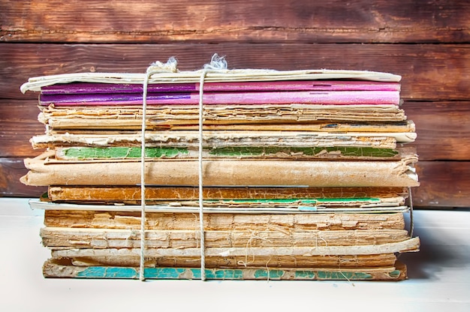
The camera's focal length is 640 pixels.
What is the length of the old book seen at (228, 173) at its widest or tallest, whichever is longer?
224 millimetres

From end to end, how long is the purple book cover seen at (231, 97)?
208 millimetres

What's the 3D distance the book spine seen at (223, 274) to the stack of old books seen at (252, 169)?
65 millimetres

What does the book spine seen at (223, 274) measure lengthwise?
213 millimetres

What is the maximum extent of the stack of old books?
224 millimetres

